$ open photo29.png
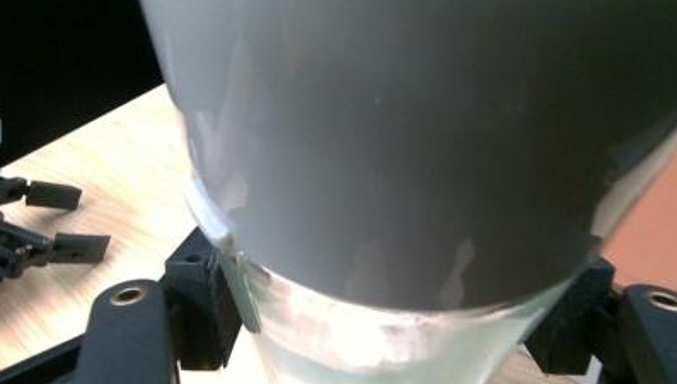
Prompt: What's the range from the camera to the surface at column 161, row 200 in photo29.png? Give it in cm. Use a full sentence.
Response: The range from the camera to the surface at column 161, row 200 in photo29.png is 36.7 cm.

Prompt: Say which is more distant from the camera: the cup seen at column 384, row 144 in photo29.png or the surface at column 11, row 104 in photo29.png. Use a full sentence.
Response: Of the cup seen at column 384, row 144 in photo29.png and the surface at column 11, row 104 in photo29.png, the one sitting further away is the surface at column 11, row 104 in photo29.png.

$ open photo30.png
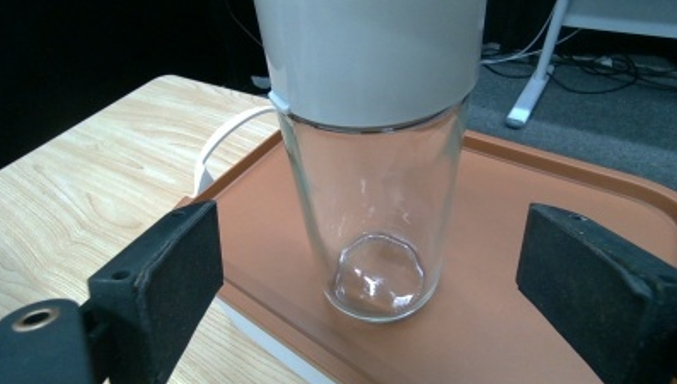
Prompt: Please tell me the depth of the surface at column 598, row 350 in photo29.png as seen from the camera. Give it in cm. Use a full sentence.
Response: Seen from the camera, the surface at column 598, row 350 in photo29.png lies at a depth of 7.1 cm.

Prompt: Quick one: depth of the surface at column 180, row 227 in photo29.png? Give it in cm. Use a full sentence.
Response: From the lens, the surface at column 180, row 227 in photo29.png is about 33.3 cm away.

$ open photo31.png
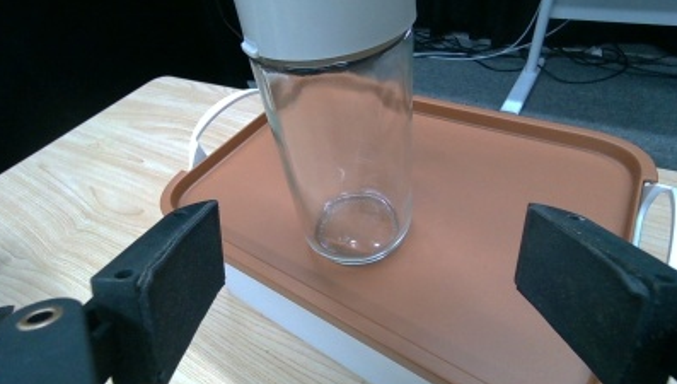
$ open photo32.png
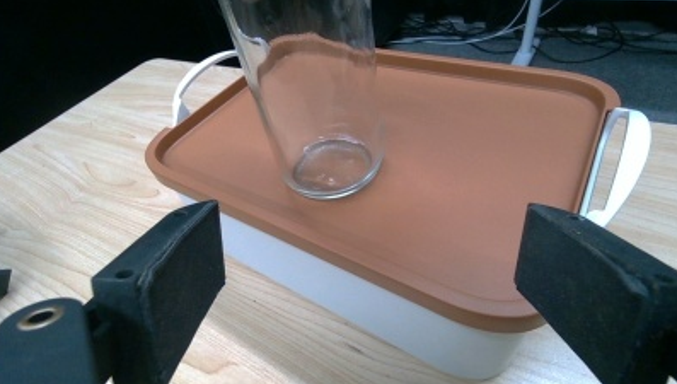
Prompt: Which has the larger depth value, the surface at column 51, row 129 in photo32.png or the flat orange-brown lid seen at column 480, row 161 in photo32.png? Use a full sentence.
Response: Of the surface at column 51, row 129 in photo32.png and the flat orange-brown lid seen at column 480, row 161 in photo32.png, the camera is farther from the surface at column 51, row 129 in photo32.png.

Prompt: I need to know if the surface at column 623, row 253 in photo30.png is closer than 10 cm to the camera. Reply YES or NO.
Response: YES

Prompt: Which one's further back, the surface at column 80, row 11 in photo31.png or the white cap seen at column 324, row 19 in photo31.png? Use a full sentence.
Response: As for the surface at column 80, row 11 in photo31.png and the white cap seen at column 324, row 19 in photo31.png, the farther away is the surface at column 80, row 11 in photo31.png.

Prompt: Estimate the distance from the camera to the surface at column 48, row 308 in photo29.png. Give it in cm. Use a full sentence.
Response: The camera is separated from the surface at column 48, row 308 in photo29.png by 28.3 cm.

